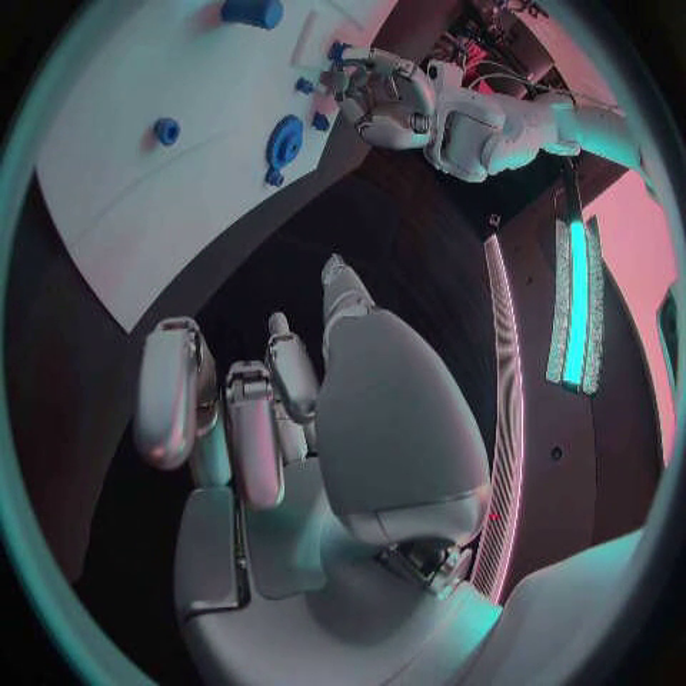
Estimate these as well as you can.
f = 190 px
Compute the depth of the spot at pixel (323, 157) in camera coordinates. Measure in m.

0.343 metres

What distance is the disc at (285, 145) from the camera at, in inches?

7.3 inches

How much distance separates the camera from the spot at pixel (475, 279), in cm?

146.1 centimetres

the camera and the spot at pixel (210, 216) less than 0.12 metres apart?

no

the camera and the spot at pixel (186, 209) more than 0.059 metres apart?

yes

